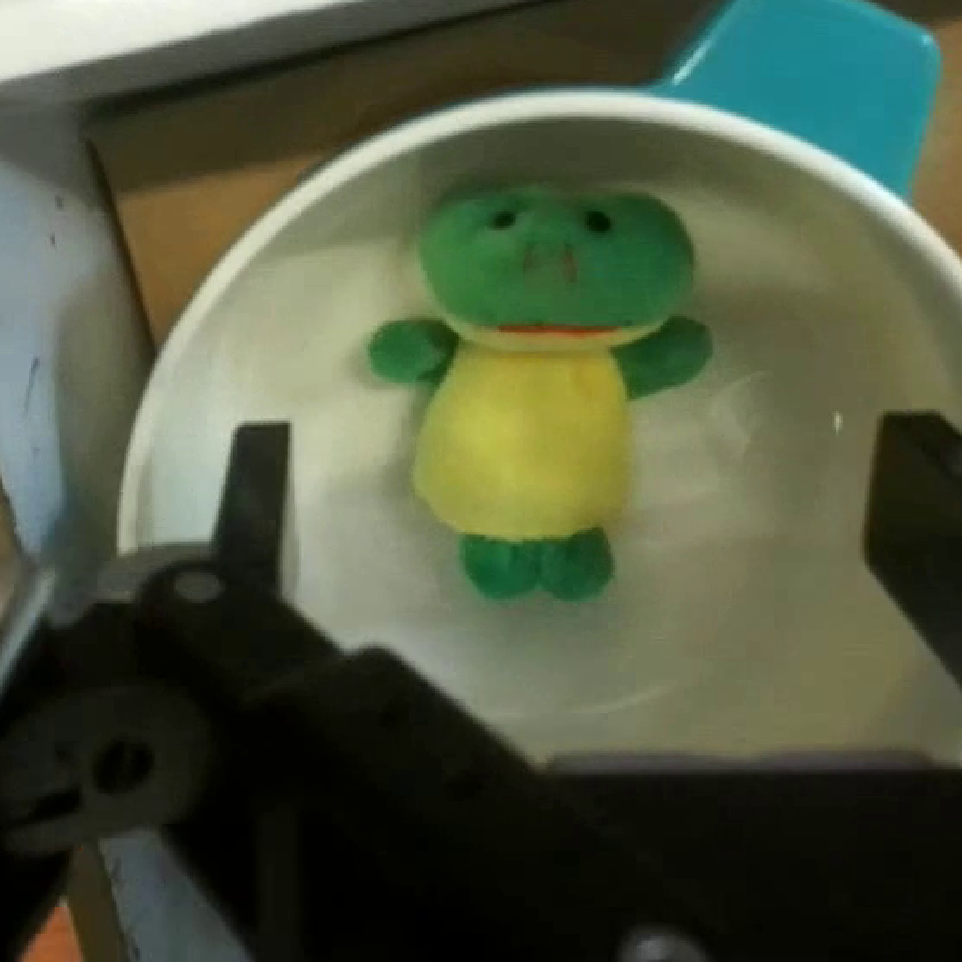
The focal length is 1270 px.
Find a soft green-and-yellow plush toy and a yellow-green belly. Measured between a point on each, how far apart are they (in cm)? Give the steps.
Soft green-and-yellow plush toy: at (560, 268), depth ≈ 18.2 cm
Yellow-green belly: at (529, 424), depth ≈ 19.5 cm
Gap across the image ≈ 2.3 cm
Depth gap = 19.5 - 18.2 = 1.3 cm
Total distance = √(gap across the image² + depth gap²) = √(2.3² + 1.3²) = 2.6 cm
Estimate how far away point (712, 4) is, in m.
0.21
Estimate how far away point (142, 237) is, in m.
0.23
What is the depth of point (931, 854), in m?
0.08
